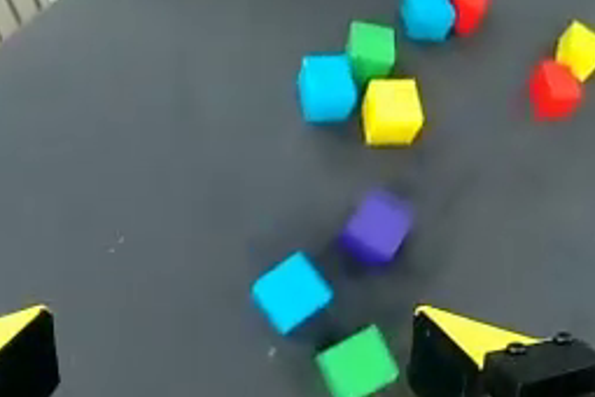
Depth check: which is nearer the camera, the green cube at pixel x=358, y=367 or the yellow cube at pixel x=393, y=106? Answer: The green cube, I think.
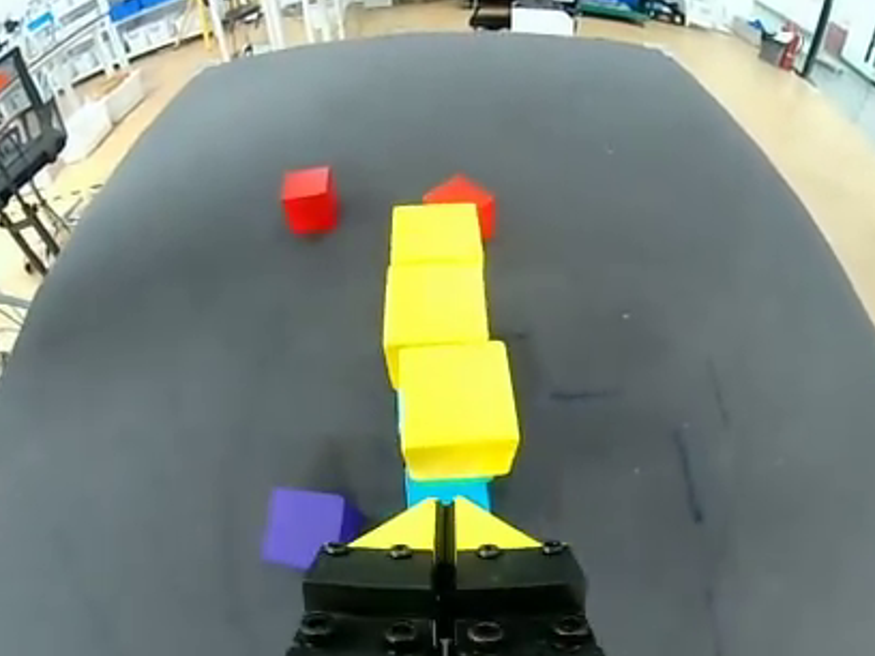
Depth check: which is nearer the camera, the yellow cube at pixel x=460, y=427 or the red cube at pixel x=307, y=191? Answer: The yellow cube, I think.
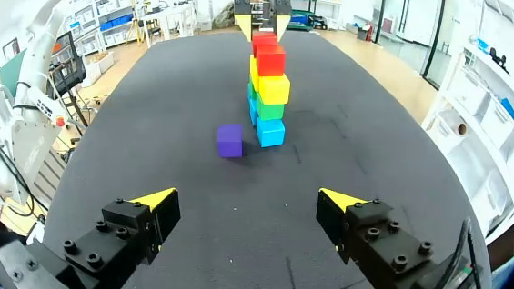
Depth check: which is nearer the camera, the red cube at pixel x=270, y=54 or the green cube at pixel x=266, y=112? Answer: The red cube, I think.
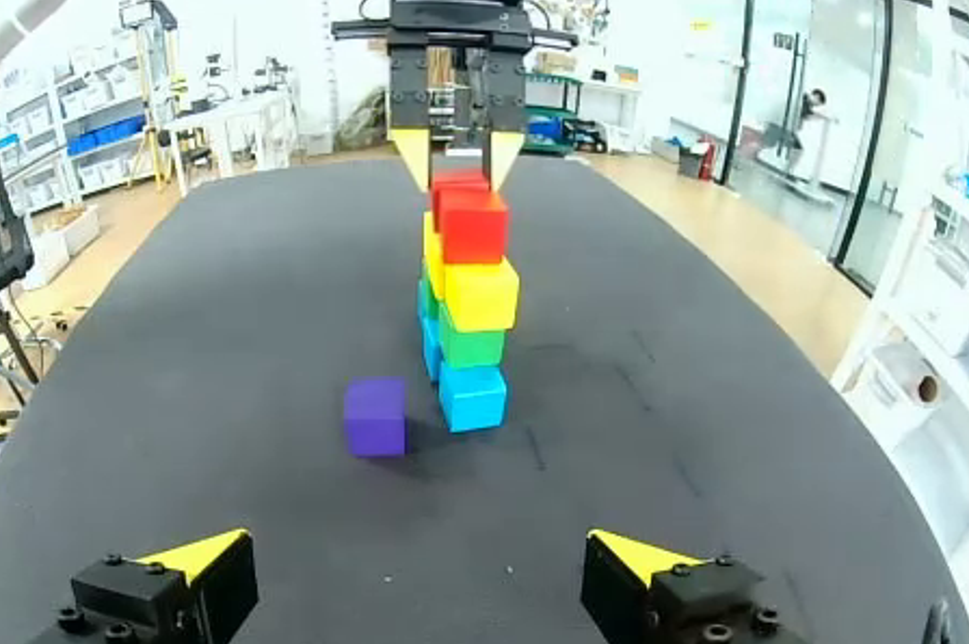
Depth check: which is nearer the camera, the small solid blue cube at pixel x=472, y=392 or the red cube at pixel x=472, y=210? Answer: The red cube, I think.
